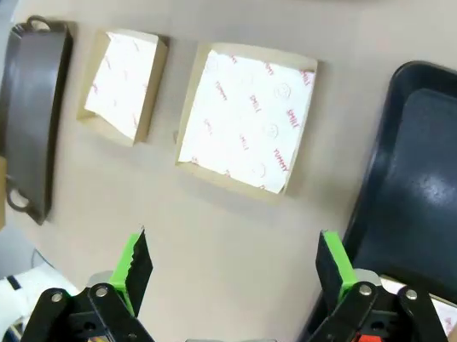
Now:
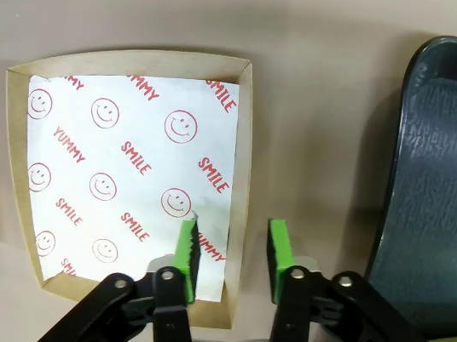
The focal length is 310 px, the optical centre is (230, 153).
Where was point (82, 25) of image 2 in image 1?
[242, 32]
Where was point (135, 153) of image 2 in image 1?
[255, 101]
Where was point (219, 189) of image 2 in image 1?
[294, 127]
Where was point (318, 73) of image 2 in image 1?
[355, 76]
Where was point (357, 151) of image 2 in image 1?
[370, 122]
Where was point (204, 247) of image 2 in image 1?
[278, 160]
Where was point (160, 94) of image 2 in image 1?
[275, 73]
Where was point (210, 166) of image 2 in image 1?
[292, 114]
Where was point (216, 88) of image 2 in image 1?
[303, 74]
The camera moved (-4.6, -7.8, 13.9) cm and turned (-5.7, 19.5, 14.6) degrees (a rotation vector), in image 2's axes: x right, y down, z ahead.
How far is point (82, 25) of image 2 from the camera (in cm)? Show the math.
Match in image 1: (242, 32)
Lens distortion: too large to triangulate
Depth by eye ≈ 15.2 cm
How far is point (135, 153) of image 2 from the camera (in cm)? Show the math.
Match in image 1: (255, 101)
Lens distortion: small
Without the rotation = (255, 101) rotated by (5.7, -19.5, -14.6) degrees = (129, 75)
Parallax in y = 75 - 153 = -78 px
Pixels from centre = 75 - 153 = -78 px
Depth = (focal length × move down - pixels from centre × move ahead) / parallax = (310 × (-7.8) - (-78) × 13.9) / (-78) = (-2418 - (-1084.2)) / (-78) = -1333.8 / (-78) = 17.1 cm
